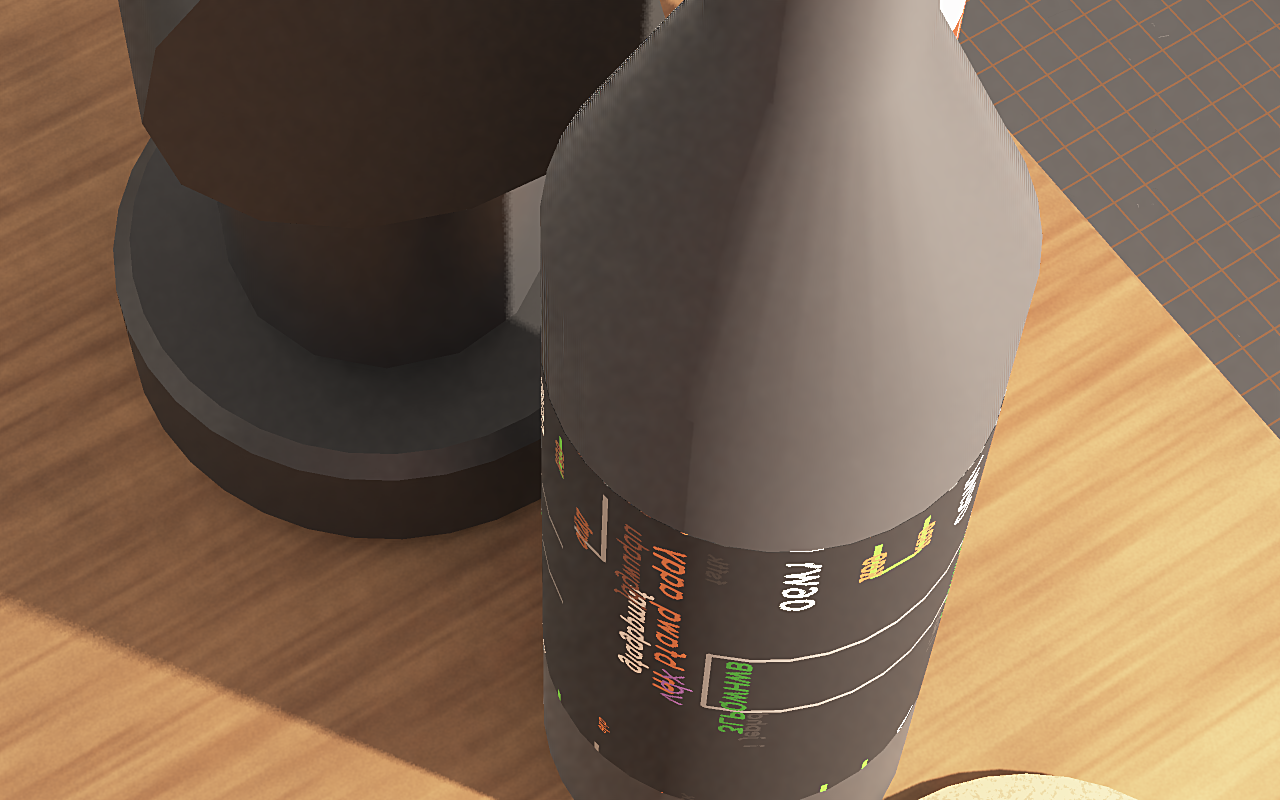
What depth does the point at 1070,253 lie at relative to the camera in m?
0.645

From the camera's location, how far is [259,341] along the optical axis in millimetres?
587

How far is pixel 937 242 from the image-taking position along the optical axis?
394mm

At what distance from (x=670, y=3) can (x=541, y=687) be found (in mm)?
180

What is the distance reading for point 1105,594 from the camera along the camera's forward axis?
0.603 m

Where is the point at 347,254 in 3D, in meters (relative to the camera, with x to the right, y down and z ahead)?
(-0.057, -0.028, 0.548)

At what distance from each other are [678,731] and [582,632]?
0.026m

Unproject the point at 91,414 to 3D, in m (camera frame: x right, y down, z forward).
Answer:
(-0.120, 0.003, 0.617)

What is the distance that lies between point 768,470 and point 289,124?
115 mm

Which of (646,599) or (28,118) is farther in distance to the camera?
(28,118)

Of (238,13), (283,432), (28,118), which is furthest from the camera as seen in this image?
(28,118)

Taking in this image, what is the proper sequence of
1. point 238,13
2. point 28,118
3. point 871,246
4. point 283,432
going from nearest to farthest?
point 871,246 → point 238,13 → point 283,432 → point 28,118

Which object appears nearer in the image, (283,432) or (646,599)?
(646,599)

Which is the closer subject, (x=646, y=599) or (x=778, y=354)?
(x=778, y=354)

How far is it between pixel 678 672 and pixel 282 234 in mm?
128

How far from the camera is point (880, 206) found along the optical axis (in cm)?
38.4

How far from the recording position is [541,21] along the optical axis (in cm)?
46.9

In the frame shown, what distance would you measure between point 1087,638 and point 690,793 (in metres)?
0.111

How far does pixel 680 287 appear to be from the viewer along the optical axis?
0.397 meters

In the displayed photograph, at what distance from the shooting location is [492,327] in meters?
0.589

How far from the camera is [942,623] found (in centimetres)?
59.8

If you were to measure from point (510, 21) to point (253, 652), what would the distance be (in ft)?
0.589

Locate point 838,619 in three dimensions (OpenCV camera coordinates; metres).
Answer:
(0.033, 0.036, 0.464)
